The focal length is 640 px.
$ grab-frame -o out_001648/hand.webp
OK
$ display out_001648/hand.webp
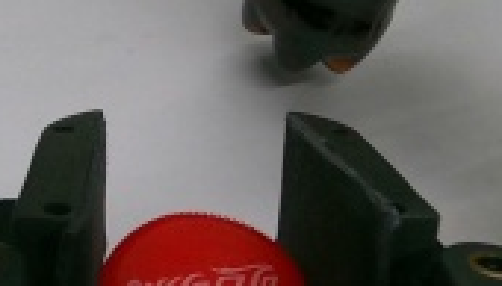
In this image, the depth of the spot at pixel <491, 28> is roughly 41.5 centimeters.
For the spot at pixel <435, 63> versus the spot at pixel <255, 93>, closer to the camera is the spot at pixel <255, 93>.
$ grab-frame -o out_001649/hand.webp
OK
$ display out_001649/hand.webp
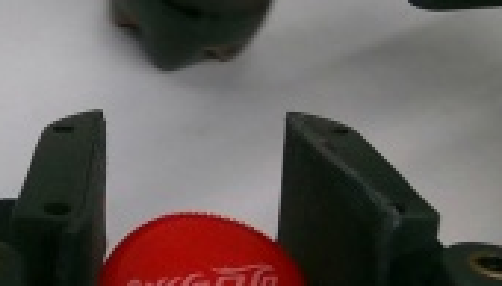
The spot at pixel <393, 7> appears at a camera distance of 31.5 centimeters.
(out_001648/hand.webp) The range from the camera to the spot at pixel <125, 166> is 25.8 centimeters.
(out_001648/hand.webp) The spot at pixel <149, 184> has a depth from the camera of 25.8 centimeters.
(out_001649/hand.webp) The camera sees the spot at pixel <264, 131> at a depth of 24.7 centimeters.
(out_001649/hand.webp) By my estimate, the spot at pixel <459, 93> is 29.7 centimeters from the camera.
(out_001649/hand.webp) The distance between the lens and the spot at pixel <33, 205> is 7.9 centimeters.
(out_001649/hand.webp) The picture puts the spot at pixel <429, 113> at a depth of 28.4 centimeters.
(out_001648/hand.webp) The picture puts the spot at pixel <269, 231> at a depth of 26.6 centimeters.
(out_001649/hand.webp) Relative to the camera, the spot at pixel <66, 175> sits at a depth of 8.7 centimeters.
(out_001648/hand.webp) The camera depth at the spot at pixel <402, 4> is 39.7 centimeters.
